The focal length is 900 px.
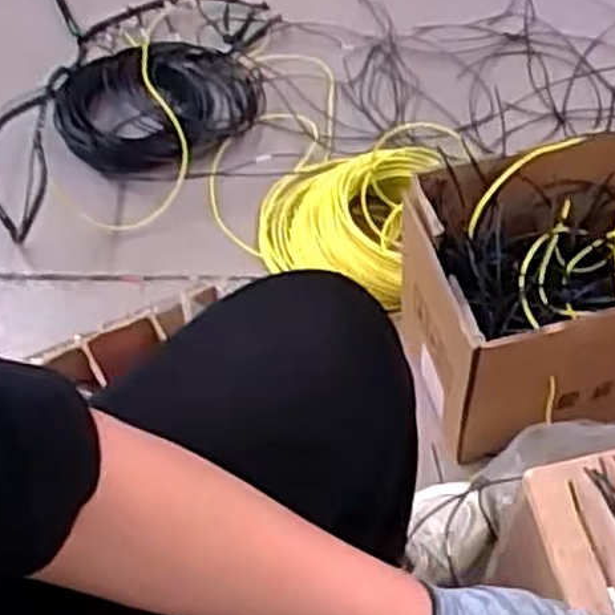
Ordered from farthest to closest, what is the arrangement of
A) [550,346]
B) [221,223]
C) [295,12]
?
[295,12] → [221,223] → [550,346]

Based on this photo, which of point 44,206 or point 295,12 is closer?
point 44,206

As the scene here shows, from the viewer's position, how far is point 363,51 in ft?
4.327

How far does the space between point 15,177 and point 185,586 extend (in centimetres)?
91.1

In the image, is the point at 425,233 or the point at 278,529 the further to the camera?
the point at 425,233

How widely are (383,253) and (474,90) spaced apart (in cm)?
41.5

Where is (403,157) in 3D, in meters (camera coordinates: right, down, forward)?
(0.120, -0.182, 1.123)

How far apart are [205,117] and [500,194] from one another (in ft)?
1.548

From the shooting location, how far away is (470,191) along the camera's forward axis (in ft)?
2.957

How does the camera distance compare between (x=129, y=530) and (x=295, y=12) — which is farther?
(x=295, y=12)

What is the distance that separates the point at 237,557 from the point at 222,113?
883mm

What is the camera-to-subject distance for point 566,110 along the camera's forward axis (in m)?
1.286

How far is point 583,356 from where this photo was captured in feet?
2.775

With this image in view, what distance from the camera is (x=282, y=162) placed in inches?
47.18

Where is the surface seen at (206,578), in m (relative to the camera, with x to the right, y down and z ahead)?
(-0.051, 0.138, 0.451)

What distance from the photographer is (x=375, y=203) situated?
1.172 m

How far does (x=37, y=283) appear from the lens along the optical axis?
3.728 ft

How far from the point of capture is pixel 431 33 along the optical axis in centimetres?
136.3

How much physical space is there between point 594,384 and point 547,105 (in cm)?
49.9

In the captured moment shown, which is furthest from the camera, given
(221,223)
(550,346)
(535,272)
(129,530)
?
(221,223)

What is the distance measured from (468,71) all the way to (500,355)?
0.663 m

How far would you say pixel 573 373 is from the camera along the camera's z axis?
872mm

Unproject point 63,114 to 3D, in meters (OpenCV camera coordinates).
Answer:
(-0.315, -0.247, 1.256)
